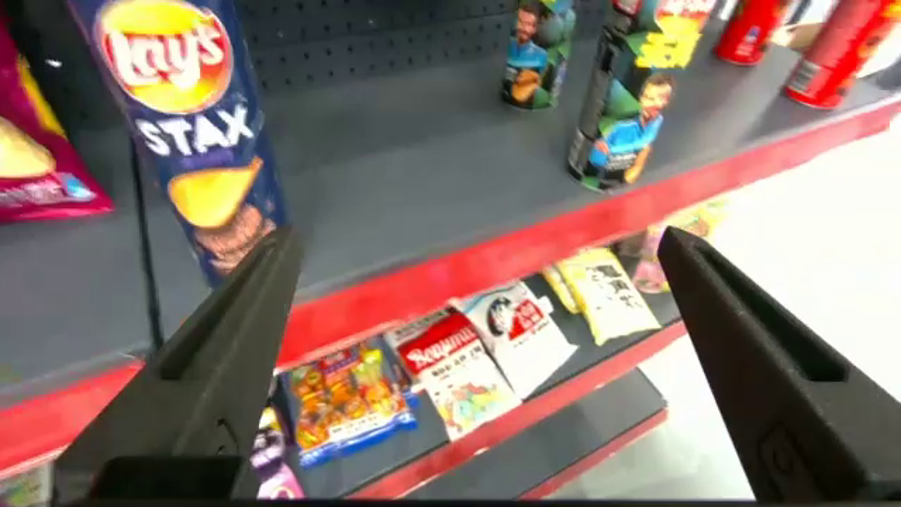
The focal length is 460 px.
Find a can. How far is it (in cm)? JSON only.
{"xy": [166, 44], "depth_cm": 18.5}
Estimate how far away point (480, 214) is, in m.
0.363
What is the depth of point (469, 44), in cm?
57.6
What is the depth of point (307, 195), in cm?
37.5
